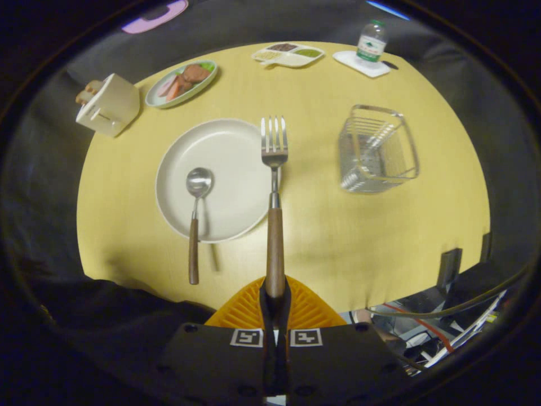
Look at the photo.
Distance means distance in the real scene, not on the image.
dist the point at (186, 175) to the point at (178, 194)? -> Estimated: 3.8cm.
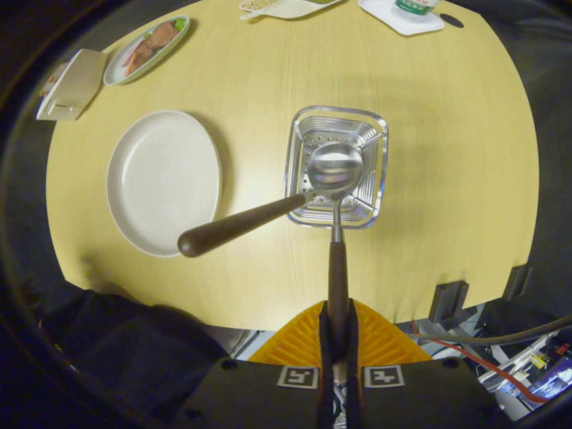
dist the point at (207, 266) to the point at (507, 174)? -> Estimated: 48.2cm.
